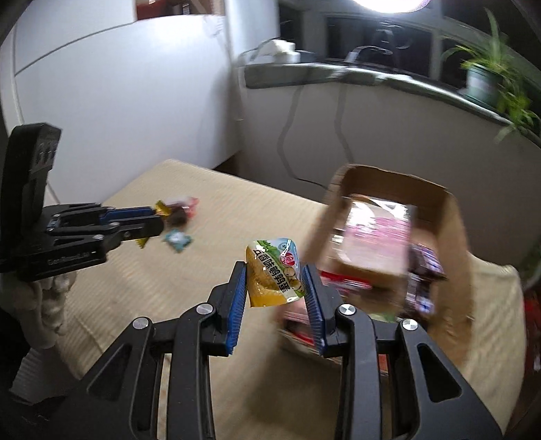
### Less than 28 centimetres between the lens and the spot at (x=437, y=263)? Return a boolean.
True

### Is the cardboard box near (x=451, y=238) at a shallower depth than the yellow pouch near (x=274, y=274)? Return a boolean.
False

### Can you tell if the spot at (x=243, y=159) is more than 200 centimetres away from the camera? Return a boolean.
False

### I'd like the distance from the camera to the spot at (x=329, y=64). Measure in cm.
45 centimetres

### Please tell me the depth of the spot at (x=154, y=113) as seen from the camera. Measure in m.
0.45 metres

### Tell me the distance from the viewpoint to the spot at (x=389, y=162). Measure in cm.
50 centimetres

